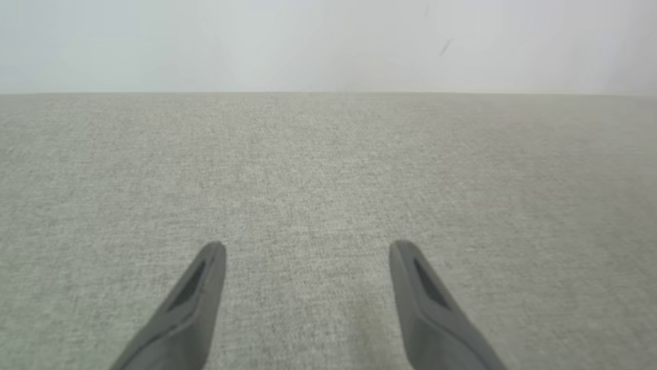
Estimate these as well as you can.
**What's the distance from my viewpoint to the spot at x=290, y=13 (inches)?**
17.4 in

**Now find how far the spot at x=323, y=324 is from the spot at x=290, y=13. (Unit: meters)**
0.393 m

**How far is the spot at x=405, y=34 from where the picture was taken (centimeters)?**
48.1 cm

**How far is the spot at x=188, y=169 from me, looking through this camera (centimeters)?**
18.4 cm

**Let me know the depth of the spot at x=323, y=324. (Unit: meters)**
0.116 m

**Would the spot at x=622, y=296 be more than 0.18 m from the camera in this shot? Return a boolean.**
false

